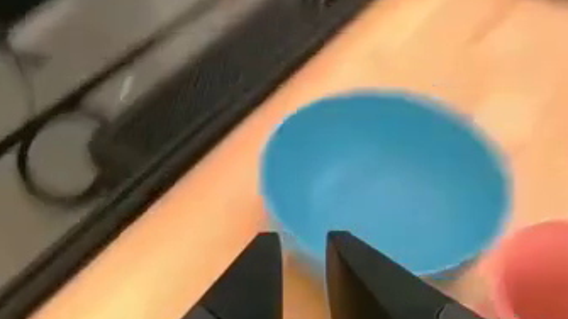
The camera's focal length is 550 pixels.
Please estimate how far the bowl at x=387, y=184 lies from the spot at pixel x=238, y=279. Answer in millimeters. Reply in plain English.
Straight-line distance, the bowl at x=387, y=184 to the spot at pixel x=238, y=279: 319 mm.
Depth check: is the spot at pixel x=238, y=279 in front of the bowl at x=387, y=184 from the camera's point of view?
Yes.
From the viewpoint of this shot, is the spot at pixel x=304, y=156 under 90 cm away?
Yes.
